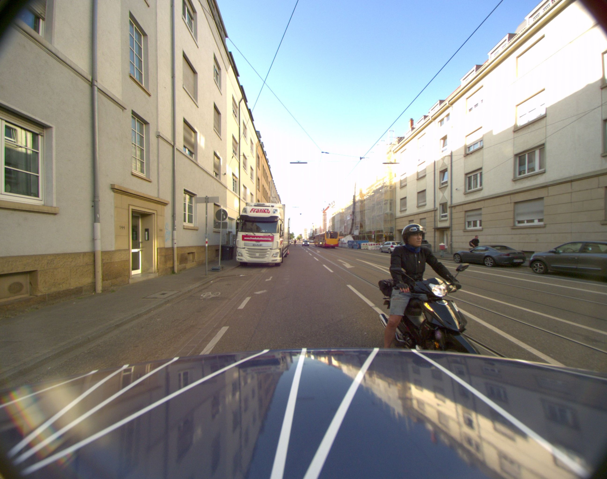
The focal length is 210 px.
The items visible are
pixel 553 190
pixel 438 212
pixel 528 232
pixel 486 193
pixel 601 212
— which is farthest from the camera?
pixel 438 212

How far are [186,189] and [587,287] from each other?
1644 cm

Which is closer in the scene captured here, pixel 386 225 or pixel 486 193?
pixel 486 193

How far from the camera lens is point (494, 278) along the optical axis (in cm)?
882

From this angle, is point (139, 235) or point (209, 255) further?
point (209, 255)

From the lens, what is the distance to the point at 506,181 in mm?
14905

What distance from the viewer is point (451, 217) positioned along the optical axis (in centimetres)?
2015

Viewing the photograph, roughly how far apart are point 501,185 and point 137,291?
2177cm

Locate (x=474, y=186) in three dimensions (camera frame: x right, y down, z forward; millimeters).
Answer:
(14192, -4630, 17851)

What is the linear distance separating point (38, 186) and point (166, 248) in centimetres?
443

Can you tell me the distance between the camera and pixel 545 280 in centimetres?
871

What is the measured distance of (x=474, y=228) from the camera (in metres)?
17.8

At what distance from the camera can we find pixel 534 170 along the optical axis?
44.2 feet

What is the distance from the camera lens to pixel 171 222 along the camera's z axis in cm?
895

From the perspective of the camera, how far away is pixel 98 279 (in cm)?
558

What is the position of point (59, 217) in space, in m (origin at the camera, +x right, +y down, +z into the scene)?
(-5.47, -0.54, 4.76)

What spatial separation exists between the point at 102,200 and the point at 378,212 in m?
32.1

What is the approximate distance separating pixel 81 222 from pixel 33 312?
2.12m

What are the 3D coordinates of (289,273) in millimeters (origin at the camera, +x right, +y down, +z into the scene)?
(-769, 1572, 10723)

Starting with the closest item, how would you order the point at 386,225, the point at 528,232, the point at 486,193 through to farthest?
1. the point at 528,232
2. the point at 486,193
3. the point at 386,225

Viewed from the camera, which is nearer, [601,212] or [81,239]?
[81,239]

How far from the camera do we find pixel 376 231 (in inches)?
1398

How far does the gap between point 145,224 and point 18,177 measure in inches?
135
